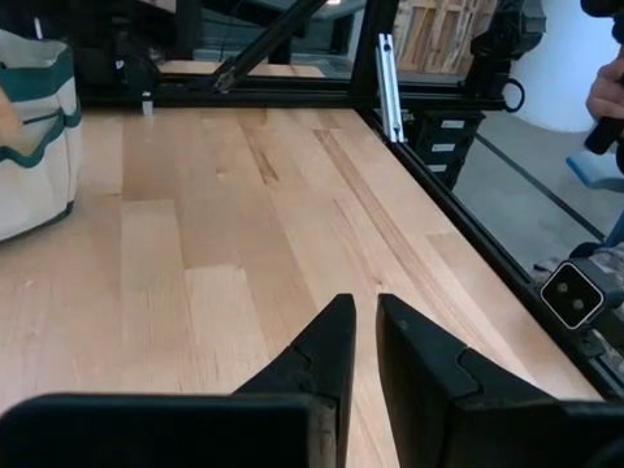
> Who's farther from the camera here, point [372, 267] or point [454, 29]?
point [454, 29]
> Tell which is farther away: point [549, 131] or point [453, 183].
point [549, 131]
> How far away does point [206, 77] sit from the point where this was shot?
60.9 cm
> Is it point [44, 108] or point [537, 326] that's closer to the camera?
point [44, 108]
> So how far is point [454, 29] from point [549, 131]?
121.7 cm
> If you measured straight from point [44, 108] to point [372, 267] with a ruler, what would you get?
28.5 cm
